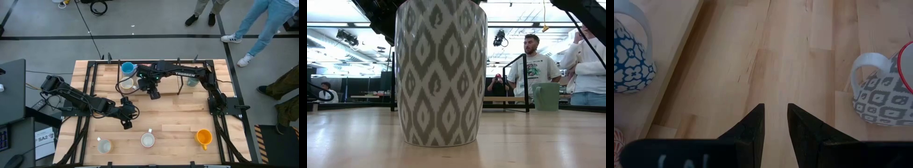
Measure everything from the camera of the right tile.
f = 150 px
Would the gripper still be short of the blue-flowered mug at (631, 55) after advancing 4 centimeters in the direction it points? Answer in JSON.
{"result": true}
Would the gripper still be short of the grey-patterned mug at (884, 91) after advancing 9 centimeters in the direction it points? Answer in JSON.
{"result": false}
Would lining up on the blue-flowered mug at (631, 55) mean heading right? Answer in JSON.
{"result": false}
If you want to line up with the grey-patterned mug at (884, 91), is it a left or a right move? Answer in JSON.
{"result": "right"}
